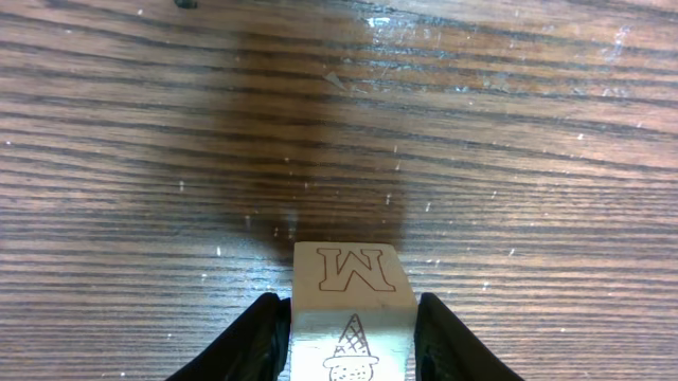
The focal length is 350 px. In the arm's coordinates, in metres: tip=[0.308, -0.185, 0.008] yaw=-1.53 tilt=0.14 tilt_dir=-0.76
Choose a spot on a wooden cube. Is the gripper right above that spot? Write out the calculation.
Wooden cube: pixel (354, 302)
Going straight down, the gripper lands at: (336, 312)
Offset right in the picture ≈ 0.003 m
Offset up in the picture ≈ 0.012 m
Picture right, in the arm's axes = (cos(yaw), sin(yaw)) = (cos(-1.53), sin(-1.53)) = (0.041, -0.999)
Picture up, in the arm's axes = (-sin(yaw), cos(yaw)) = (0.999, 0.041)
Move = offset right × picture right + offset up × picture up = 0.003 × (0.041, -0.999) + 0.012 × (0.999, 0.041) = (0.012, -0.003) m
New position = tip + move = (0.308, -0.185) + (0.012, -0.003) = (0.320, -0.188) m
Length of the move = √(0.012² + (-0.003)²) = 0.012 m
Lined up (within 0.02 m)? 0.012 < 0.02, so yes
